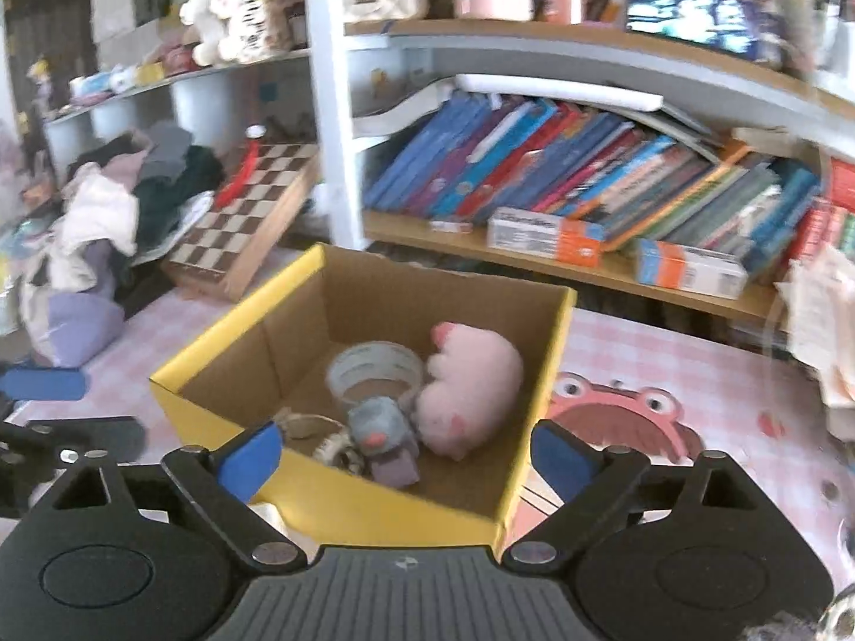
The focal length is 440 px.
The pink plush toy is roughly 0.069 meters across.
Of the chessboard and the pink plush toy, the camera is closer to the pink plush toy.
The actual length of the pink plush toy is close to 0.106 meters.
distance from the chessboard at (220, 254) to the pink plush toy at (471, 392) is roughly 0.397 meters
